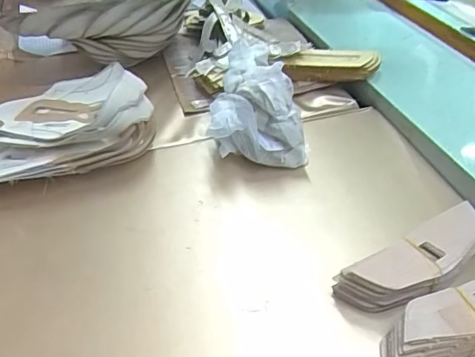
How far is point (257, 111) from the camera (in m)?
0.59
